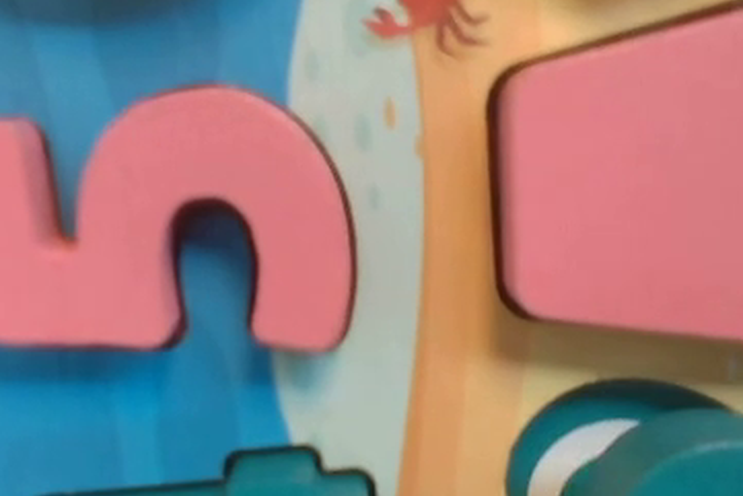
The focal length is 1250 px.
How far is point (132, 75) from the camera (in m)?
0.120
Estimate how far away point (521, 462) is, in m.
0.129
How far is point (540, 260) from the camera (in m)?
0.118
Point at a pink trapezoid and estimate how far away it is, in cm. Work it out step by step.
Position in the image: (686, 171)
Edge pixels: (682, 21), (682, 334)
Size in the image = 334 - 21 = 313 px
True size ≈ 2.8 cm
Distance from the camera = focal length · true size / size in the image = 1250 · 2.8 / 313 = 11.2 cm
